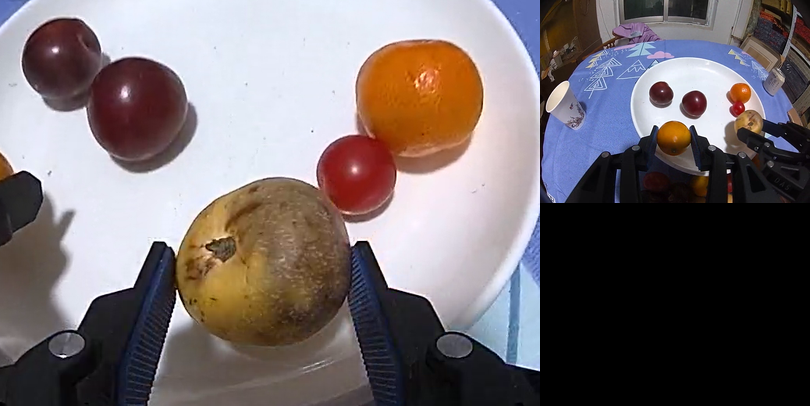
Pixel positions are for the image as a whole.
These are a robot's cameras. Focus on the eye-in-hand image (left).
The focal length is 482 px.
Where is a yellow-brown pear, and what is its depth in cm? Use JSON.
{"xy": [264, 261], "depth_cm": 10.4}
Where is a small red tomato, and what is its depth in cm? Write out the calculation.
Pixel: (357, 172)
Opposite edges: (333, 142), (385, 207)
Size in pixels = sqrt((385 - 333)**2 + (207 - 142)**2) = 83 px
Actual size ~ 2.8 cm
Distance from the camera = focal length * actual size / size in pixels = 482 * 2.8 / 83 = 16.3 cm
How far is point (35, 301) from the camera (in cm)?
15.6
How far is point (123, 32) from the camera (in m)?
0.249
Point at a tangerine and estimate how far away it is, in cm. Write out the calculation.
Pixel: (418, 97)
Opposite edges: (416, 40), (424, 157)
Size in pixels = sqrt((424 - 416)**2 + (157 - 40)**2) = 117 px
Actual size ~ 4.0 cm
Distance from the camera = focal length * actual size / size in pixels = 482 * 4.0 / 117 = 16.5 cm
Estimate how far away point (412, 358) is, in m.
0.074
